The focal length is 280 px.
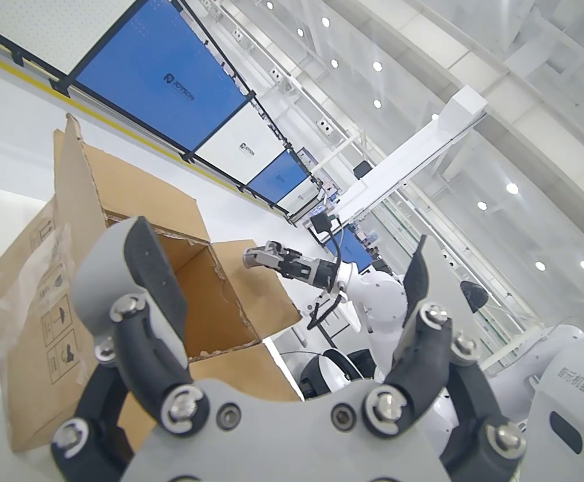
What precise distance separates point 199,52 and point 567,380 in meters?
3.053

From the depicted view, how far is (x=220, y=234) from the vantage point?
274.6 centimetres

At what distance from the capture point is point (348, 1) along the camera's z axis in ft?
18.495

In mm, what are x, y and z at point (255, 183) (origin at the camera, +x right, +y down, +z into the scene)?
(-630, -1022, 4758)

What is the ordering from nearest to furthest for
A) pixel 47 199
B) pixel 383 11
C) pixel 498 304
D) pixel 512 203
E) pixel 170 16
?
pixel 47 199 → pixel 170 16 → pixel 383 11 → pixel 512 203 → pixel 498 304

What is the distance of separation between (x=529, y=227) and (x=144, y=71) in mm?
7800

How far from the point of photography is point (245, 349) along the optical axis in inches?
17.66

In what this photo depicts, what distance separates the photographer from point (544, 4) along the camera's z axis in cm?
320.9

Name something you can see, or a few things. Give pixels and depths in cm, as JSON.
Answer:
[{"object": "panels", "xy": [160, 75], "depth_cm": 233.6}]

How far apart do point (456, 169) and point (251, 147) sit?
5610mm

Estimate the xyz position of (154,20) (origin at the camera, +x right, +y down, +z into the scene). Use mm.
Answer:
(-1074, -1711, 1925)

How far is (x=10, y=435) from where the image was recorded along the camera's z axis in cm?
26.7

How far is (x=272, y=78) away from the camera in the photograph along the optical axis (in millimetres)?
6980

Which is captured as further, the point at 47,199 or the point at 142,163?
the point at 142,163

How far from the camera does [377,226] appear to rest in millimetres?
7654

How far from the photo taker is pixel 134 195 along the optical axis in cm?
43.7

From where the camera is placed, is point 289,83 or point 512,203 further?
point 289,83

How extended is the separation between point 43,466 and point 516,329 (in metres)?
9.201
